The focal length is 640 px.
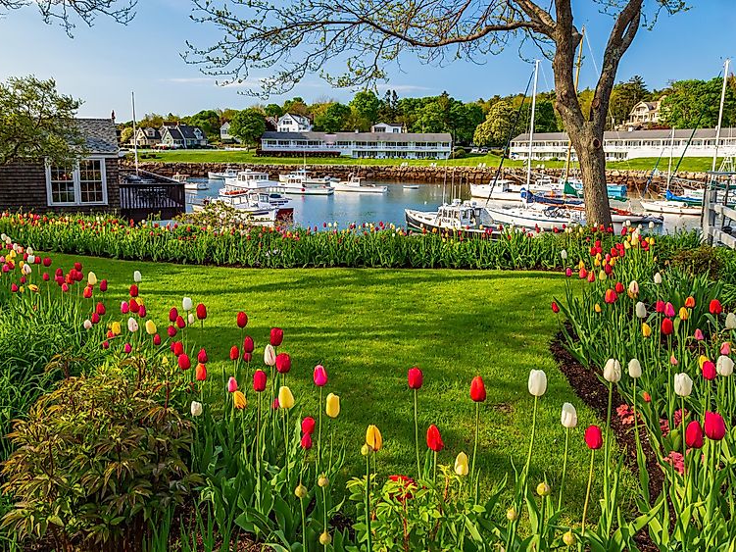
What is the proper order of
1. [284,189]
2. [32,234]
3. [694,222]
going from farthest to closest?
[284,189], [694,222], [32,234]

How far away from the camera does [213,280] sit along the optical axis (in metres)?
8.77

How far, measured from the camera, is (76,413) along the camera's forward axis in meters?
2.57

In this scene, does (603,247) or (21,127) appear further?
(21,127)

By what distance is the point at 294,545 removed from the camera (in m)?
2.26

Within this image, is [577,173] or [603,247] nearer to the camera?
[603,247]

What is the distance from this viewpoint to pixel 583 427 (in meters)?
4.09

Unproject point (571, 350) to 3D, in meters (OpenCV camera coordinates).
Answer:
(1.59, 0.58, 5.03)

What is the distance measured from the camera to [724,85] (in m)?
32.5

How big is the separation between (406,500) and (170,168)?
8218 centimetres

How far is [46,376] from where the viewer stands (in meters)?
3.64

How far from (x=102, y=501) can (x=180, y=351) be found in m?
0.70

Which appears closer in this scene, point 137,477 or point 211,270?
point 137,477

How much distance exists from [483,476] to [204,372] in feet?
5.36

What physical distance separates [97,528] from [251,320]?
4.35 m

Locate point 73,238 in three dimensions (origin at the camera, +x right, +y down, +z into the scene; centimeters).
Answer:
(-524, -66, 1129)

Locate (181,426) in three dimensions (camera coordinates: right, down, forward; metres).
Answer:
(-0.78, 0.63, 2.68)

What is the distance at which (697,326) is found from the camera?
5.12 meters

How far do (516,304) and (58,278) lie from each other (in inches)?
194

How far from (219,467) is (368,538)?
116cm

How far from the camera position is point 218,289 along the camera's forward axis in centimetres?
819

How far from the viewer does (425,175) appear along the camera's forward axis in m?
73.6

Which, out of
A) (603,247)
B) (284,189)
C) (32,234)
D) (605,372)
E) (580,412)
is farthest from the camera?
(284,189)
